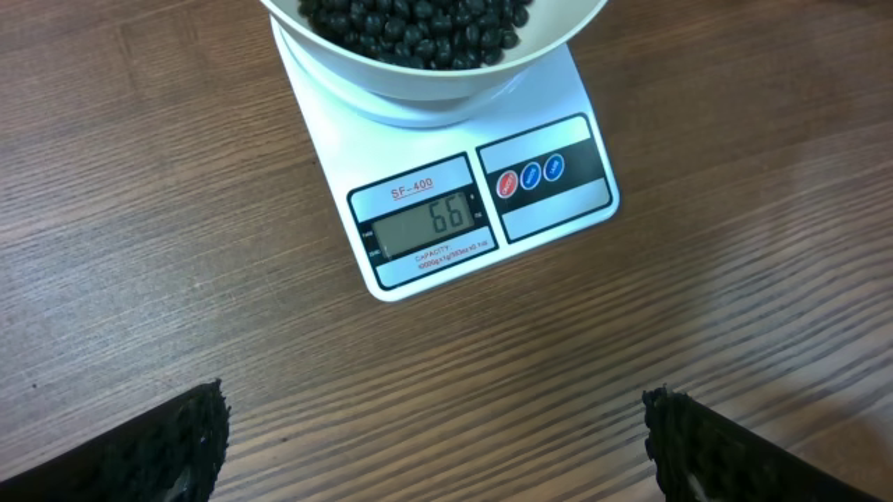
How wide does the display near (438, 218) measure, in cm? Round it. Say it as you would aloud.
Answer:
Two centimetres.
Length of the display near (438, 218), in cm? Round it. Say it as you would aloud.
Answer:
Five centimetres.
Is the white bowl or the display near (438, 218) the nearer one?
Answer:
The white bowl.
